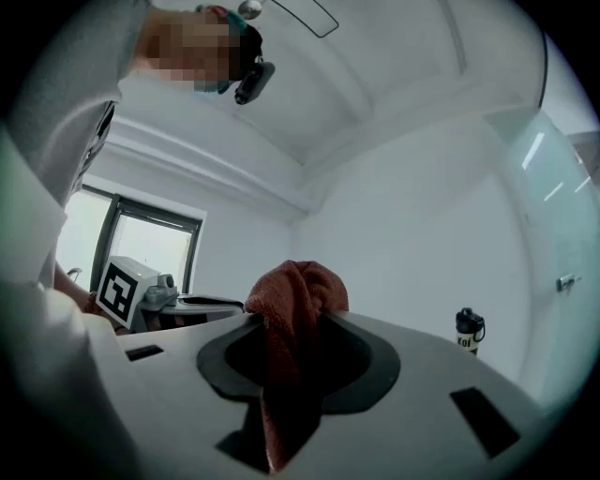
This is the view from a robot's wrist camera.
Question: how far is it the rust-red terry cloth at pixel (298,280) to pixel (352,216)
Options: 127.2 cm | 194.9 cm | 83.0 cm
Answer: 127.2 cm

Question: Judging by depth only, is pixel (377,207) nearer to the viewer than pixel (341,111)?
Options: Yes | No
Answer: Yes

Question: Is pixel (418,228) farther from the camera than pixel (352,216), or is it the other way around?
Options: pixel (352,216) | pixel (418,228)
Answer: pixel (352,216)

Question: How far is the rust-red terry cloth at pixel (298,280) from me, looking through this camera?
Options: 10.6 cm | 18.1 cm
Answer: 10.6 cm

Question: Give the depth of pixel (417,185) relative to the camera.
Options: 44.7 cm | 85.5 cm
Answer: 85.5 cm

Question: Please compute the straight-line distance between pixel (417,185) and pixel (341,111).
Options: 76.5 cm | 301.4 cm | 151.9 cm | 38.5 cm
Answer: 151.9 cm

